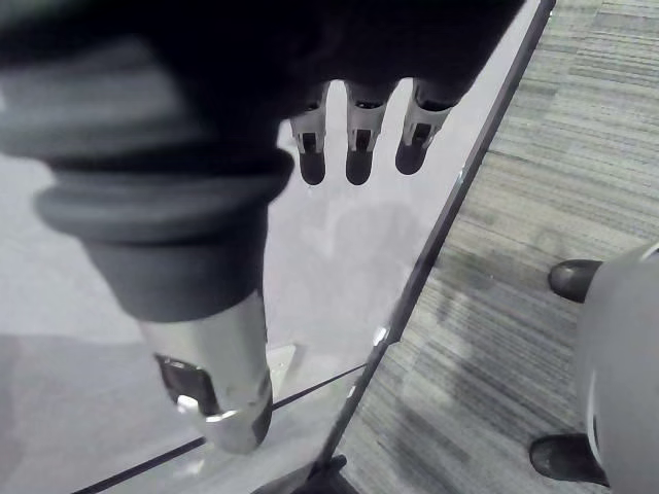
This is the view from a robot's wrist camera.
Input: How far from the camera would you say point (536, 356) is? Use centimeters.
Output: 53.3 cm or so.
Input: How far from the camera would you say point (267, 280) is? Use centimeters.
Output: 32.3 cm or so.
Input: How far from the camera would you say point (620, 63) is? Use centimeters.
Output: 49.7 cm or so.
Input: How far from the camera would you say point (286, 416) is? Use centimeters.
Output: 49.5 cm or so.
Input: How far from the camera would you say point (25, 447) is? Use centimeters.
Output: 21.4 cm or so.
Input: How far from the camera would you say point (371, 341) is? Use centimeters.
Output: 62.8 cm or so.
